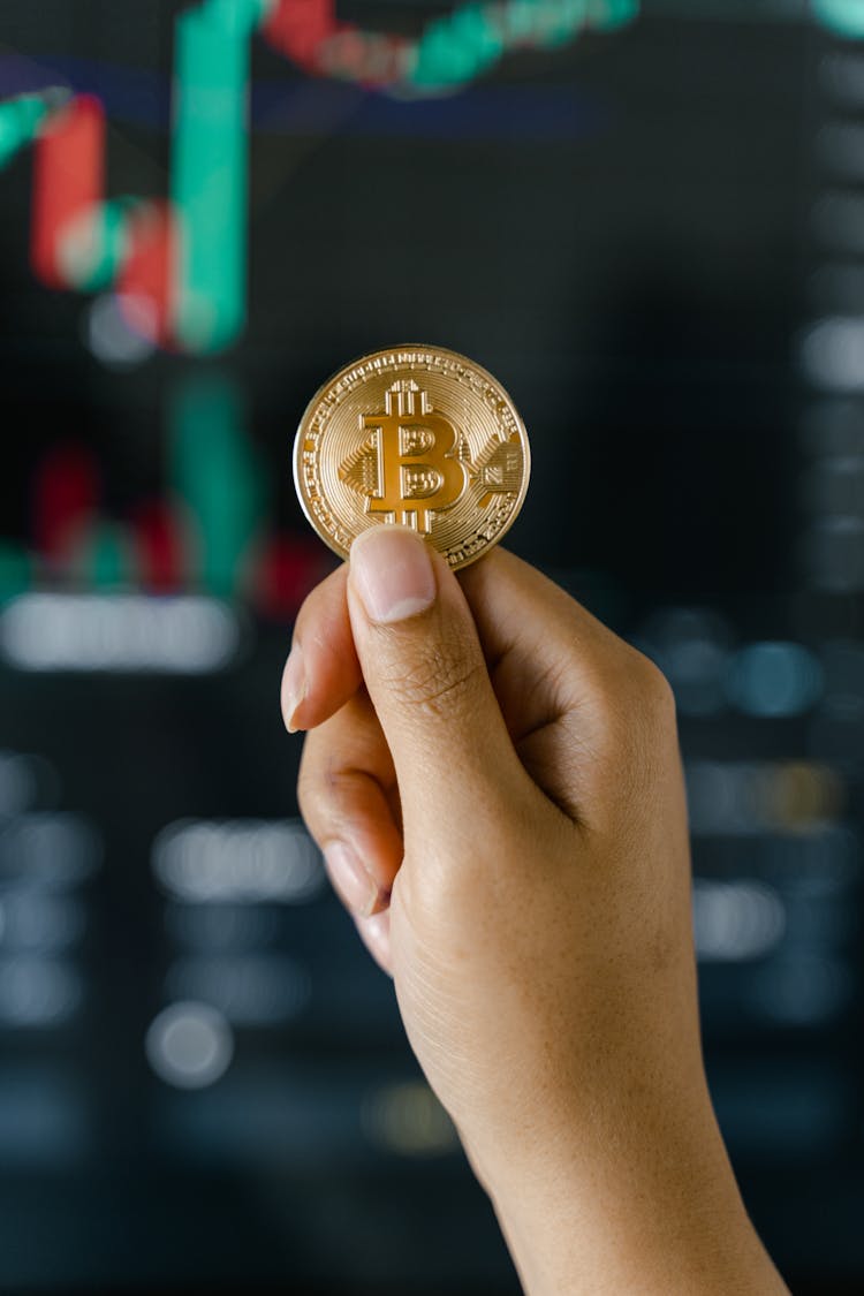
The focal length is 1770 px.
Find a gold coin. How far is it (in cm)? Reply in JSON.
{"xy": [414, 452], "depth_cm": 29.8}
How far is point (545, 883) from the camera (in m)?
0.264
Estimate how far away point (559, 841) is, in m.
0.265
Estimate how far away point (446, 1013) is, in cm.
27.6
